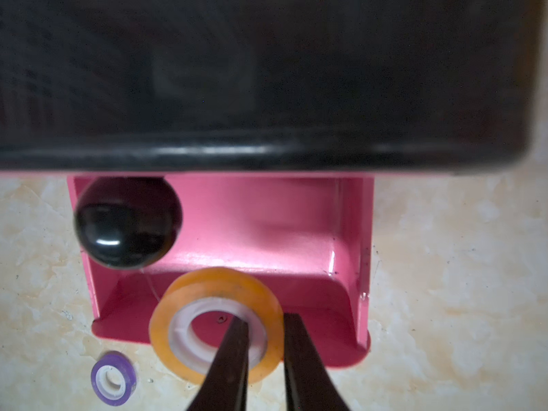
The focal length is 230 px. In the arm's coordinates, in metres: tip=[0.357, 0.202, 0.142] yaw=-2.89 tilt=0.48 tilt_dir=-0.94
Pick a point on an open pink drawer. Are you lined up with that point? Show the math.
Open pink drawer: at (271, 228)
Going straight down, the gripper lands at: (264, 333)
Error right in the image ~ -0.008 m, after correcting for the viewing angle (in raw pixels, the point is right of the landing spot)
Error up in the image ~ 0.032 m
Image right, in the arm's axes = (cos(yaw), sin(yaw)) = (cos(-2.89), sin(-2.89)) = (-0.969, -0.249)
Image up, in the arm's axes = (-sin(yaw), cos(yaw)) = (0.249, -0.969)
Move = error right * image right + error up * image up = -0.008 * (-0.969, -0.249) + 0.032 * (0.249, -0.969) = (0.016, -0.029) m
Target = tip + move = (0.357, 0.202) + (0.016, -0.029) = (0.373, 0.173) m
Distance to move = sqrt(0.016**2 + (-0.029)**2) = 0.033 m
Lined up (within 0.02 m)? 0.033 >= 0.02, so no
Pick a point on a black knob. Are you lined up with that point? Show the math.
Black knob: at (126, 222)
Going straight down, the gripper lands at: (264, 333)
Error right in the image ~ -0.035 m
Error up in the image ~ 0.045 m
Image right, in the arm's axes = (cos(yaw), sin(yaw)) = (cos(-2.89), sin(-2.89)) = (-0.969, -0.249)
Image up, in the arm's axes = (-sin(yaw), cos(yaw)) = (0.249, -0.969)
Move = error right * image right + error up * image up = -0.035 * (-0.969, -0.249) + 0.045 * (0.249, -0.969) = (0.045, -0.035) m
Target = tip + move = (0.357, 0.202) + (0.045, -0.035) = (0.402, 0.167) m
Distance to move = sqrt(0.045**2 + (-0.035)**2) = 0.057 m
Lined up (within 0.02 m)? 0.057 >= 0.02, so no
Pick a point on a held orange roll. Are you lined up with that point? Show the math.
Held orange roll: at (217, 284)
Going straight down, the gripper lands at: (264, 333)
Error right in the image ~ -0.016 m
Error up in the image ~ 0.022 m
Image right, in the arm's axes = (cos(yaw), sin(yaw)) = (cos(-2.89), sin(-2.89)) = (-0.969, -0.249)
Image up, in the arm's axes = (-sin(yaw), cos(yaw)) = (0.249, -0.969)
Move = error right * image right + error up * image up = -0.016 * (-0.969, -0.249) + 0.022 * (0.249, -0.969) = (0.021, -0.017) m
Target = tip + move = (0.357, 0.202) + (0.021, -0.017) = (0.378, 0.185) m
Distance to move = sqrt(0.021**2 + (-0.017)**2) = 0.027 m
Lined up (within 0.02 m)? 0.027 >= 0.02, so no
